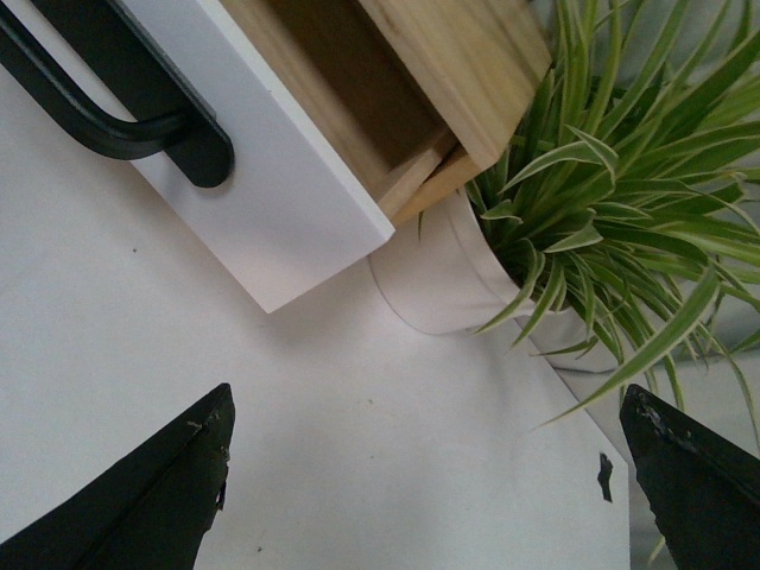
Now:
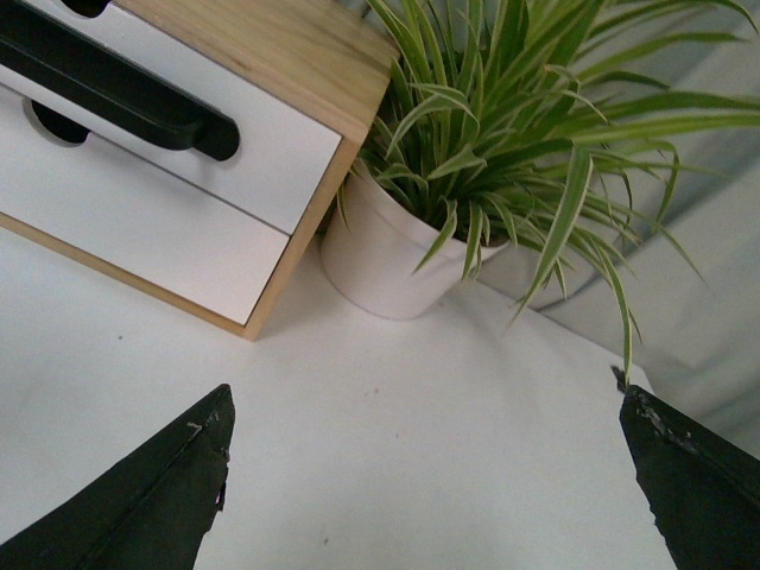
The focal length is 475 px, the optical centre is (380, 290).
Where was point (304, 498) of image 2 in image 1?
[256, 494]
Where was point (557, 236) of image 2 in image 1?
[643, 359]
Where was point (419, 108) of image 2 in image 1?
[560, 151]
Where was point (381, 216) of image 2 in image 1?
[455, 230]
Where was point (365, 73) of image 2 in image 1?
[513, 75]
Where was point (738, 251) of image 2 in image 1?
out of view
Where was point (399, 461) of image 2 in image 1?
[364, 485]
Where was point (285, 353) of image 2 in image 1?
[296, 327]
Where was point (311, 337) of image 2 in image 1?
[328, 319]
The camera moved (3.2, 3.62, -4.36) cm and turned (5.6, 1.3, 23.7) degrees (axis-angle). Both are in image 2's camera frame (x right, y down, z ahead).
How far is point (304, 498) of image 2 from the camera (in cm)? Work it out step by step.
Match in image 1: (256, 494)
Lens distortion: small
Corrected for the turn = (256, 494) rotated by (-5.6, -1.3, -23.7) degrees = (346, 589)
Shift in y = 589 - 498 = 91 px
Pixels from centre = 589 - 290 = 299 px
Depth = (focal length × move down - pixels from centre × move ahead) / shift = (475 × 3.62 - 299 × (-4.36)) / 91 = (1719.5 - (-1303.64)) / 91 = 3023.14 / 91 = 33.2 cm
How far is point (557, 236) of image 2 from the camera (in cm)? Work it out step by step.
Match in image 1: (643, 359)
Lens distortion: small
Corrected for the turn = (643, 359) rotated by (-5.6, -1.3, -23.7) degrees = (646, 295)
Shift in x = 646 - 557 = 89 px
Pixels from centre = 646 - 380 = 266 px
Depth = (focal length × move right - pixels from centre × move ahead) / shift = (475 × 3.2 - 266 × (-4.36)) / 89 = (1520 - (-1159.76)) / 89 = 2679.76 / 89 = 30.1 cm
